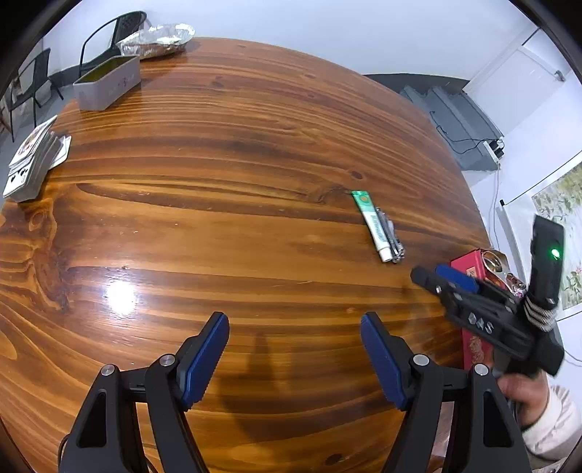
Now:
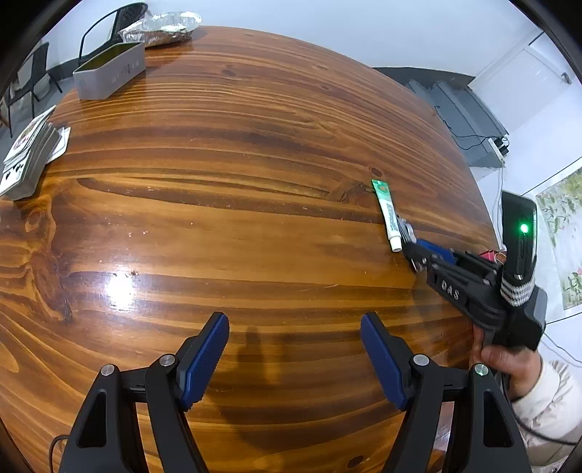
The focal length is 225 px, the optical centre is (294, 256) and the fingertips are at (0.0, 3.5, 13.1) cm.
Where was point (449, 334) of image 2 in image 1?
[436, 333]
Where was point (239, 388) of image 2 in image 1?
[221, 378]
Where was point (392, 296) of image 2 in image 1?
[368, 294]
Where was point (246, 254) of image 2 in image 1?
[223, 252]
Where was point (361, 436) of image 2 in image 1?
[339, 432]
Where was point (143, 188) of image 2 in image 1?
[135, 193]
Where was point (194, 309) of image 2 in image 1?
[174, 300]
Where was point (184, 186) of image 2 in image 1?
[171, 191]
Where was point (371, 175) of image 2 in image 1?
[351, 178]
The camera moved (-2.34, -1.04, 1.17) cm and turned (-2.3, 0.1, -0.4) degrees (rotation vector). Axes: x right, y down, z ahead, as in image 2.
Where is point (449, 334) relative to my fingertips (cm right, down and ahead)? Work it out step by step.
Same point in image 1: (436, 333)
Lens distortion: too large to triangulate
Depth by eye ≈ 23.3 cm
Right of the camera ≈ 20.6 cm
Down from the camera ≈ 10.4 cm
From the fingertips = (right, down, depth) − fingertips = (20.6, 10.4, 23.3) − (0.0, 3.5, 13.1) = (20.6, 6.9, 10.2) cm
Would closing now pinch that exact spot? no
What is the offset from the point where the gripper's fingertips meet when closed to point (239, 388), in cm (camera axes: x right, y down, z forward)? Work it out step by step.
Same point in image 1: (221, 378)
Lens distortion: too large to triangulate
Depth by eye ≈ 14.3 cm
Right of the camera ≈ -4.1 cm
Down from the camera ≈ 9.9 cm
From the fingertips = (right, down, depth) − fingertips = (-4.1, 9.9, 14.3) − (0.0, 3.5, 13.1) = (-4.1, 6.4, 1.2) cm
Would closing now pinch that exact spot? no
